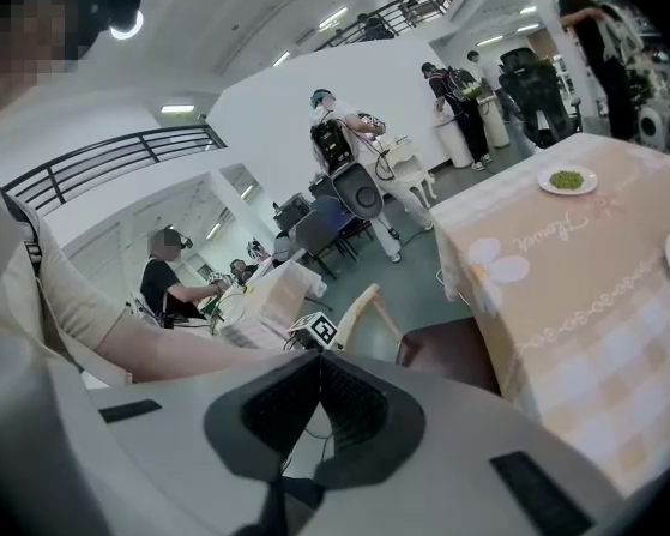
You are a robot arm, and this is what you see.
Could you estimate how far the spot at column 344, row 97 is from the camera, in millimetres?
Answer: About 2177 mm from the camera.
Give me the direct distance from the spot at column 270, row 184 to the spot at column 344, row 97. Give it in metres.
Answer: It comes to 2.059 m.
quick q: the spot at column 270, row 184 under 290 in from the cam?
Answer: Yes.
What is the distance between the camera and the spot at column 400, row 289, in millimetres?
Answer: 1385 mm from the camera.
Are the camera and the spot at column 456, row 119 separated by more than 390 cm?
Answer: No.
